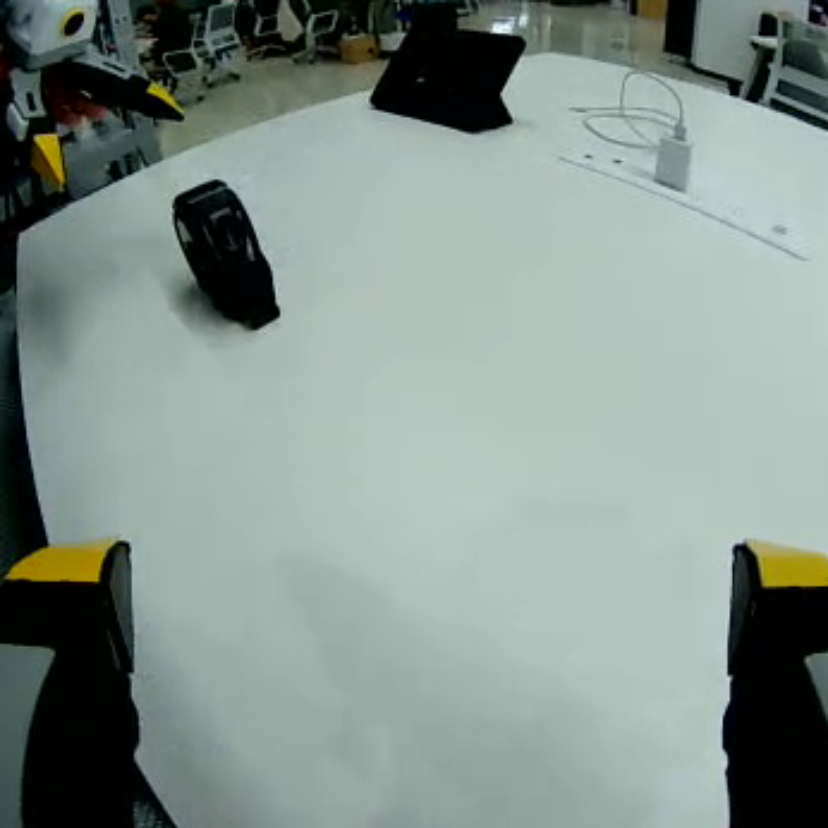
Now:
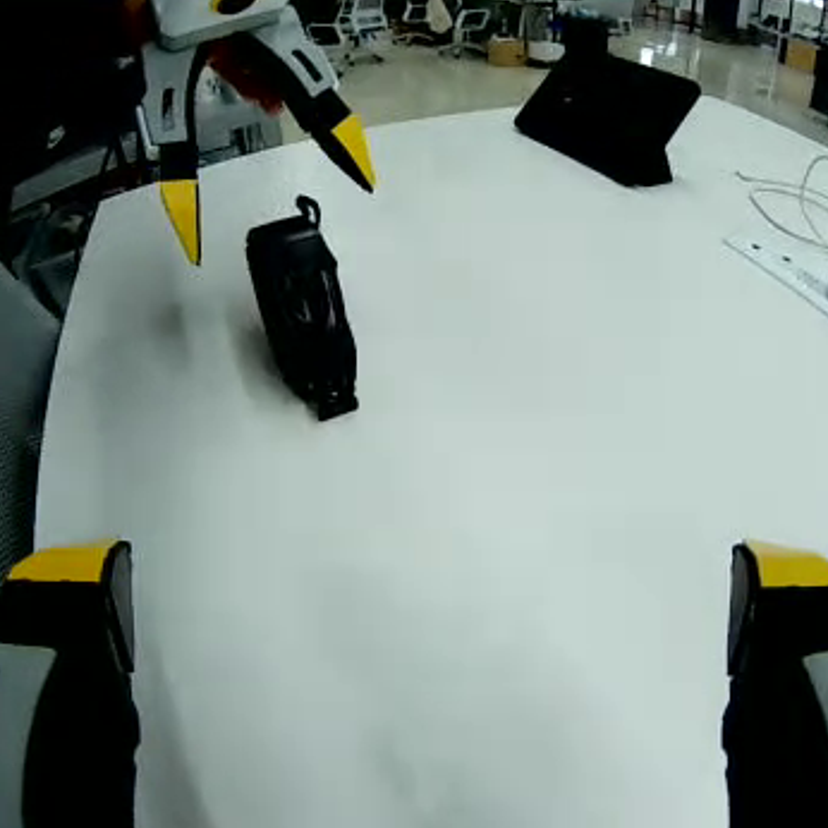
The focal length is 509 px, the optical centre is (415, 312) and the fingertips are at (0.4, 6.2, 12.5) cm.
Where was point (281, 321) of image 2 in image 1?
[210, 257]
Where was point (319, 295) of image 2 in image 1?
[238, 228]
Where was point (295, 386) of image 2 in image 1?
[228, 310]
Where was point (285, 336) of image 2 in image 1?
[215, 270]
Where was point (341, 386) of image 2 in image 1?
[264, 301]
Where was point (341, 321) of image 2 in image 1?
[257, 251]
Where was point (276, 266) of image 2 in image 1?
[201, 216]
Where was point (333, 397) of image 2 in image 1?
[259, 311]
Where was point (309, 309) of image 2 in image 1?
[233, 240]
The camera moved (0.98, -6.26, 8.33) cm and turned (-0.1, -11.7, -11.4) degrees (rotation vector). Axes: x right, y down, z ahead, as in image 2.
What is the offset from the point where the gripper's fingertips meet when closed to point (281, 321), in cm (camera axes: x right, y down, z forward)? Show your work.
Match in image 1: (210, 257)
Lens distortion: too large to triangulate
Depth ≈ 26.5 cm
Right of the camera ≈ -7.2 cm
Down from the camera ≈ 0.5 cm
Offset = (right, down, depth) - fingertips = (-7.2, 0.5, 26.5) - (0.4, 6.2, 12.5) = (-7.6, -5.7, 14.0) cm
Between the fingers? no
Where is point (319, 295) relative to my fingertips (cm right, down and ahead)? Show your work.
Match in image 1: (238, 228)
Lens distortion: too large to triangulate
Depth ≈ 26.1 cm
Right of the camera = (x - centre x) × depth / focal length = (319 - 415) × 26.1 / 509 = -4.9 cm
Down from the camera = (y - centre y) × depth / focal length = (295 - 312) × 26.1 / 509 = -0.9 cm
Offset = (right, down, depth) - fingertips = (-4.9, -0.9, 26.1) - (0.4, 6.2, 12.5) = (-5.3, -7.1, 13.6) cm
Between the fingers? no
